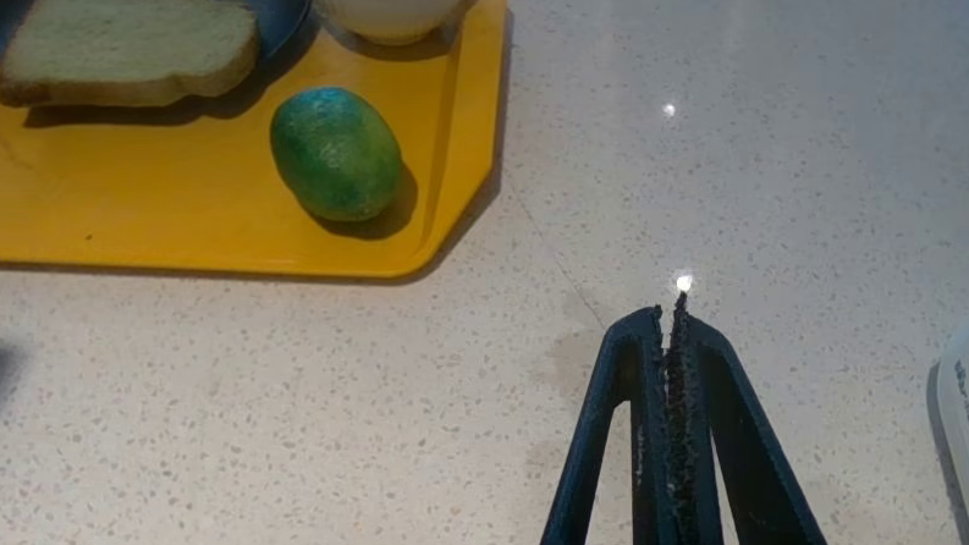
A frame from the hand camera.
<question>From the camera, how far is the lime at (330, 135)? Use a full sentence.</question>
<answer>The camera sees the lime at (330, 135) at a depth of 39.2 cm.</answer>
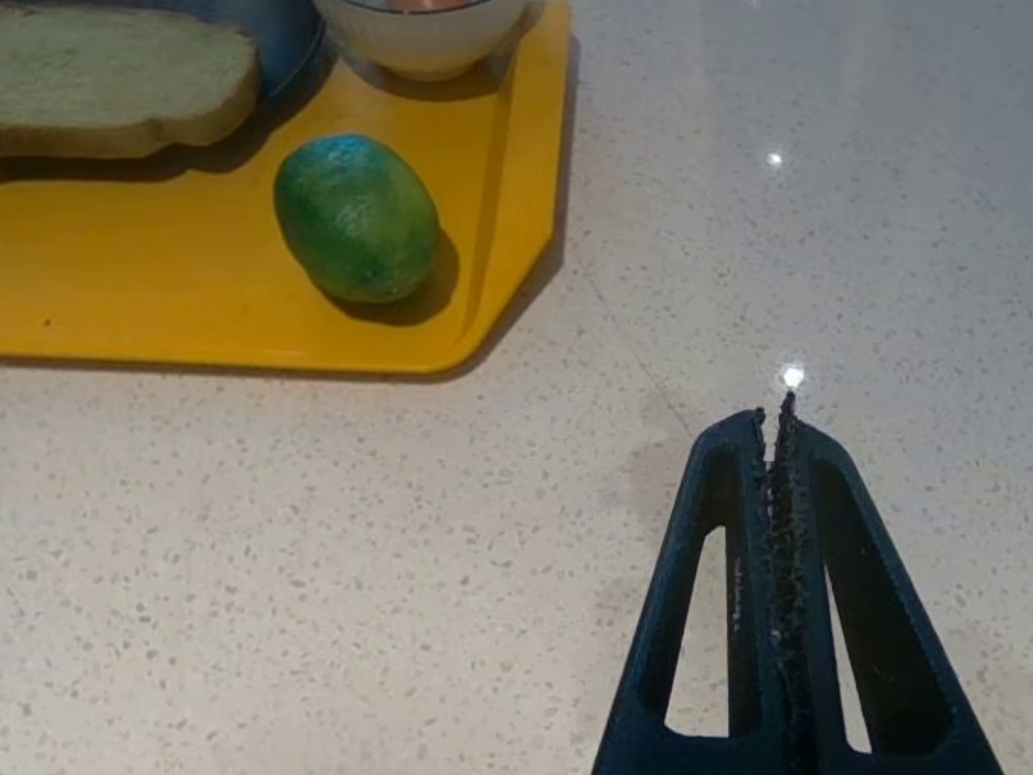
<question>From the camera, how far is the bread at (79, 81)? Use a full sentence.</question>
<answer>The camera sees the bread at (79, 81) at a depth of 45.0 cm.</answer>
